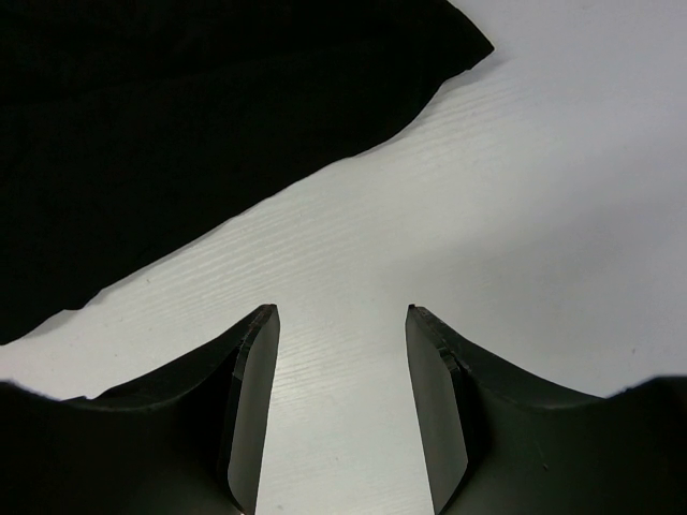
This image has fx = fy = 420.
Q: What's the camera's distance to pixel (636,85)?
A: about 0.231 m
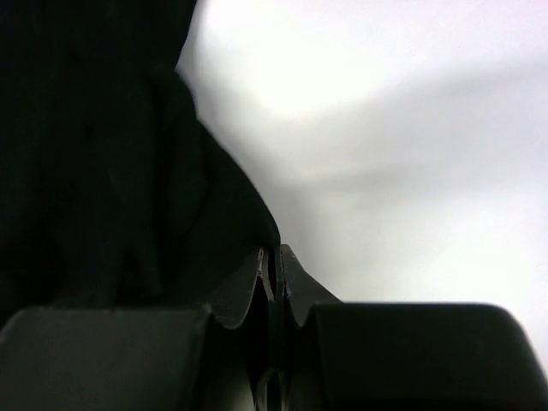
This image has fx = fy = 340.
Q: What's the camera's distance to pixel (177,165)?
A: about 0.168 m
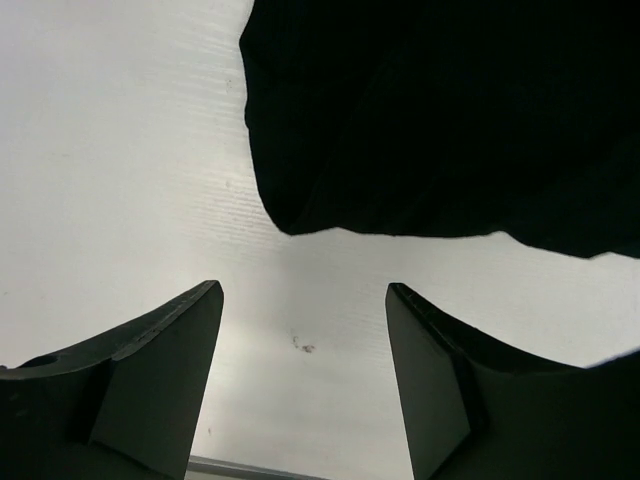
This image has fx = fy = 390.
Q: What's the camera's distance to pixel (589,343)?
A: about 0.233 m
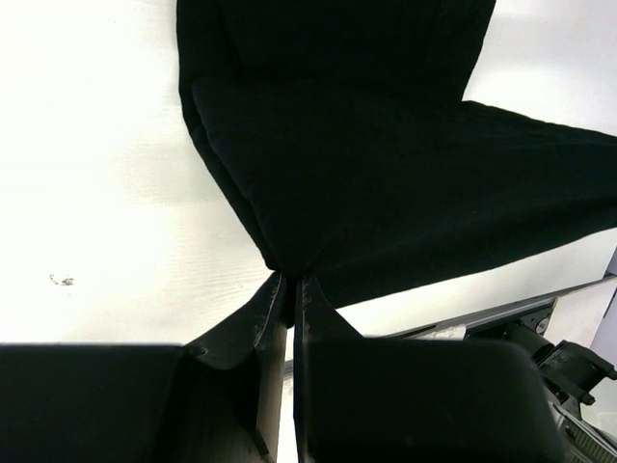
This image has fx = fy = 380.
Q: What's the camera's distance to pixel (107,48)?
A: about 0.244 m
